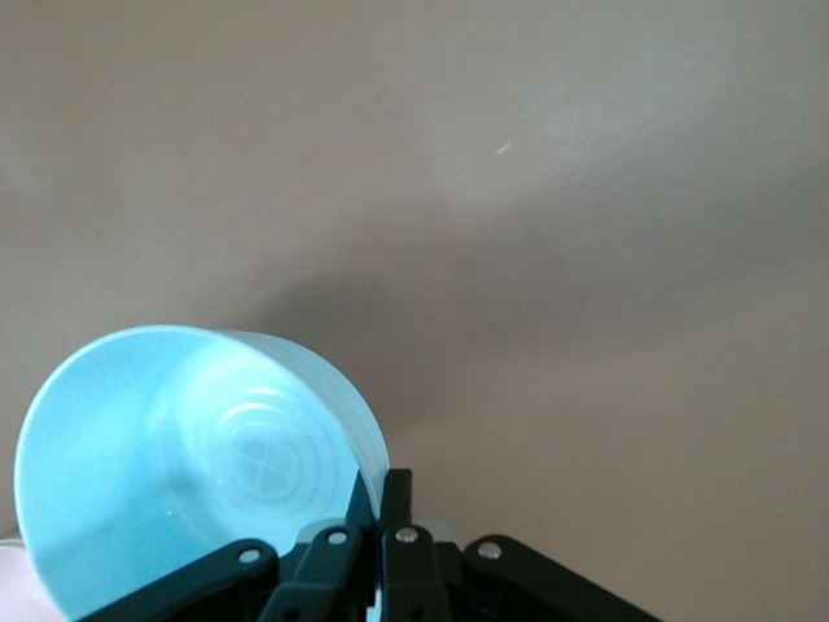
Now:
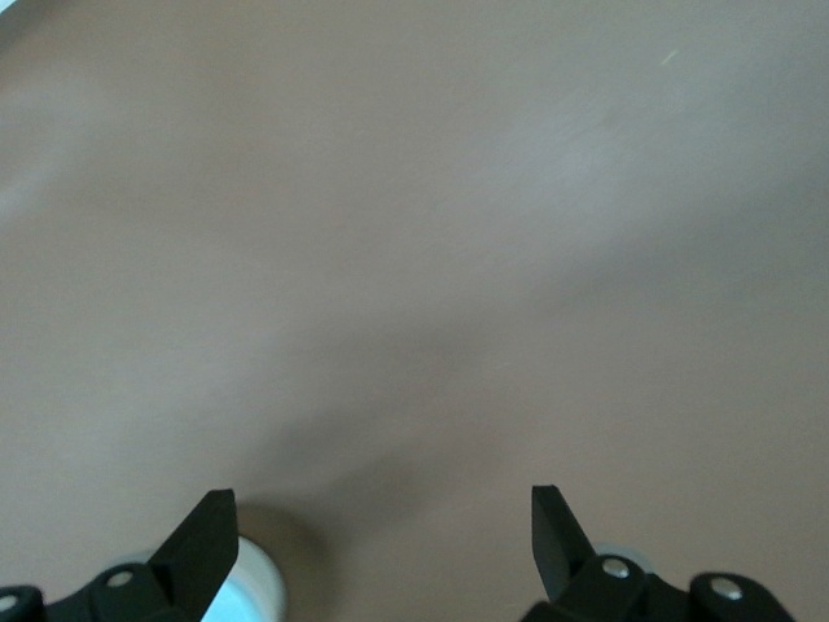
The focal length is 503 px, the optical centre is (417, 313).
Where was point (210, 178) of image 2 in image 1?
[59, 204]
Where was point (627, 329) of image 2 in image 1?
[435, 402]
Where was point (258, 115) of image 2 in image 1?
[102, 149]
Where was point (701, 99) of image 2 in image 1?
[528, 192]
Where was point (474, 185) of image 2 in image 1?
[303, 248]
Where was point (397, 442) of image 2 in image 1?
hidden
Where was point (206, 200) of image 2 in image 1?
[56, 225]
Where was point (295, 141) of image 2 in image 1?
[138, 181]
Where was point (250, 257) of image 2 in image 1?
[97, 285]
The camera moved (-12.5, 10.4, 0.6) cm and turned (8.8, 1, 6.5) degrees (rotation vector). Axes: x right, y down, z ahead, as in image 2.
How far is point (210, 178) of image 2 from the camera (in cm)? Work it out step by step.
Match in image 1: (59, 204)
Lens distortion: small
With the camera's turn undone = (59, 204) rotated by (-8.8, -1, -6.5) degrees = (45, 323)
Parallax in x = 45 - 210 = -165 px
Pixels from centre = 45 - 417 = -372 px
Depth = (focal length · move right - pixels from centre · move ahead) / parallax = (503 · (-12.5) - (-372) · 0.6) / (-165) = (-6287.5 - (-223.2)) / (-165) = -6064.3 / (-165) = 36.8 cm
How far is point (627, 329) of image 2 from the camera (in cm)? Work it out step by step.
Match in image 1: (435, 402)
Lens distortion: small
With the camera's turn undone = (435, 402) rotated by (-8.8, -1, -6.5) degrees = (442, 482)
Parallax in x = 442 - 627 = -185 px
Pixels from centre = 442 - 417 = 25 px
Depth = (focal length · move right - pixels from centre · move ahead) / parallax = (503 · (-12.5) - 25 · 0.6) / (-185) = (-6287.5 - 15) / (-185) = -6302.5 / (-185) = 34.1 cm
